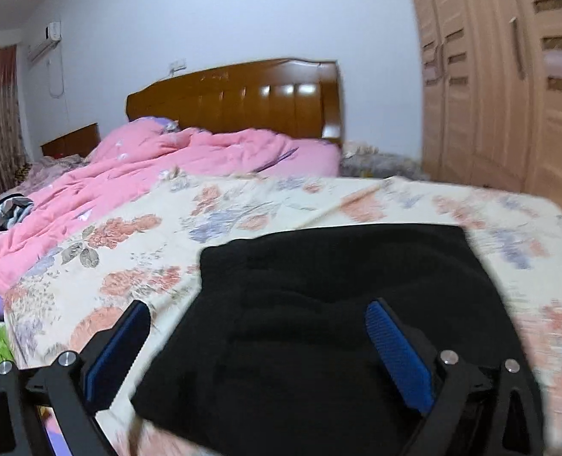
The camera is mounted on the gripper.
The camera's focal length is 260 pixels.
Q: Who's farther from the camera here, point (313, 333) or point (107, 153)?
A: Between point (107, 153) and point (313, 333), the one that lies farther from the camera is point (107, 153).
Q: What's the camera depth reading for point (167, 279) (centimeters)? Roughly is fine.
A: The scene depth at point (167, 279) is 30 cm.
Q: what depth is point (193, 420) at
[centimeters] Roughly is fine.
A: Point (193, 420) is at a depth of 11 cm.
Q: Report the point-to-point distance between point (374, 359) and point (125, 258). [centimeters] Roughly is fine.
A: As the crow flies, point (374, 359) to point (125, 258) is 36 cm.
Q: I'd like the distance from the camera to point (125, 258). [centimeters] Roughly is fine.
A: Along the camera's viewing axis, point (125, 258) is 34 cm out.
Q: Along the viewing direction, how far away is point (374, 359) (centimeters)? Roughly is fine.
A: The image puts point (374, 359) at a depth of 14 cm.
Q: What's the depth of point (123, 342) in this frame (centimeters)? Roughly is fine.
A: In this image, the depth of point (123, 342) is roughly 7 cm.
